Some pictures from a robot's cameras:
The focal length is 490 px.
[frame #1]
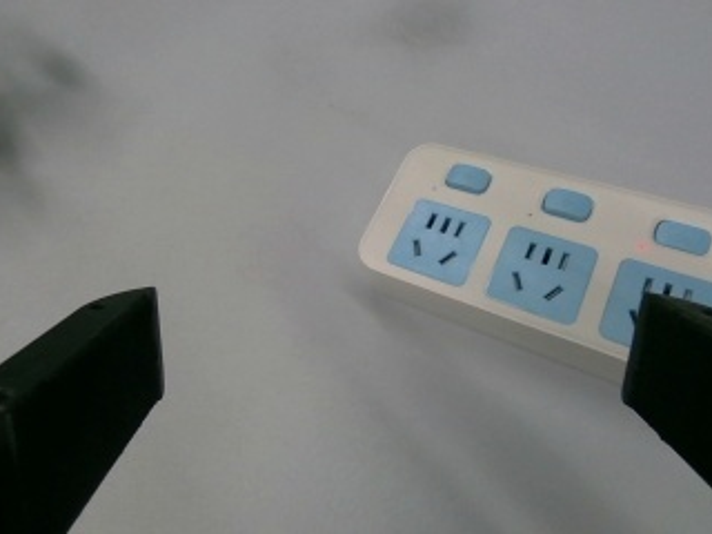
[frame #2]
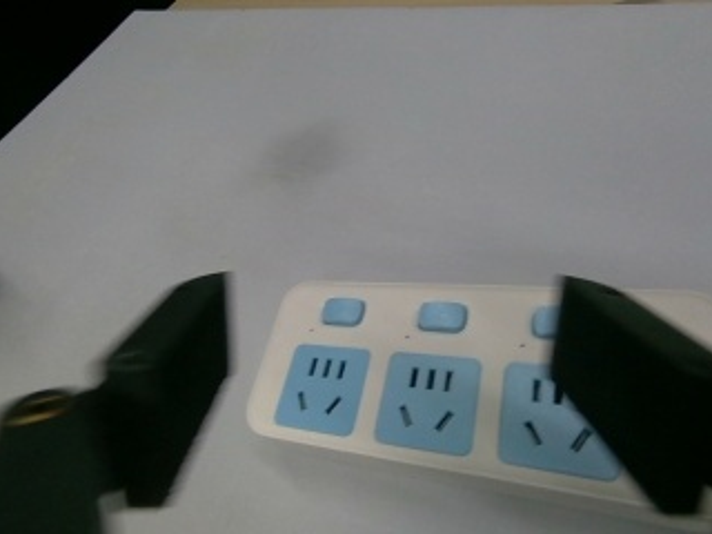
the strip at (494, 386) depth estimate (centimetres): 16.5
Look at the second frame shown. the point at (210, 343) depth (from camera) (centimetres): 8.6
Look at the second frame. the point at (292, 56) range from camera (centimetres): 38.7
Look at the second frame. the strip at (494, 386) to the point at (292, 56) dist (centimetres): 32.1
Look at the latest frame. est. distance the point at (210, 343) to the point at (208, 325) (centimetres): 0.4
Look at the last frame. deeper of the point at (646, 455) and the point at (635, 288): point at (635, 288)
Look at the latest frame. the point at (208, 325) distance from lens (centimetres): 8.4
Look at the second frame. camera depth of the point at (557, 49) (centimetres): 28.2
